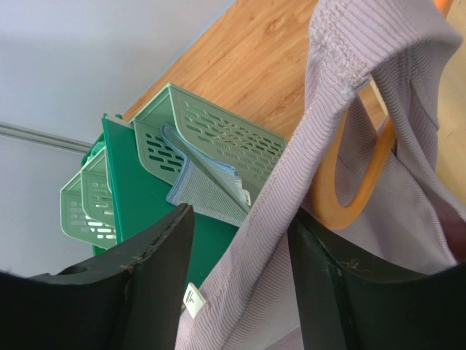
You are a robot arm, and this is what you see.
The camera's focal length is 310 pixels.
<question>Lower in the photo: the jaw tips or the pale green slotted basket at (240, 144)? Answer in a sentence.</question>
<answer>In the photo, the jaw tips appear lower than the pale green slotted basket at (240, 144).</answer>
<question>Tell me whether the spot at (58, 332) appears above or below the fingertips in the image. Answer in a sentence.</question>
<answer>In the image, the spot at (58, 332) is below the fingertips.</answer>
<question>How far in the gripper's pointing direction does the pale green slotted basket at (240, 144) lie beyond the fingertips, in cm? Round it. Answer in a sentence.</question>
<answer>Ignoring sideways offset, the pale green slotted basket at (240, 144) is ahead of the fingertips along the tool axis by 25cm.</answer>
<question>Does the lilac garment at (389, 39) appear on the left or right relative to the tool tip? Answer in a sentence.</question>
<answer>Aligning the TCP with the lilac garment at (389, 39) requires a shift to the right.</answer>
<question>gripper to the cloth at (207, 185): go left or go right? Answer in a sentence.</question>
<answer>To grasp the cloth at (207, 185), the jaws have to slide left.</answer>
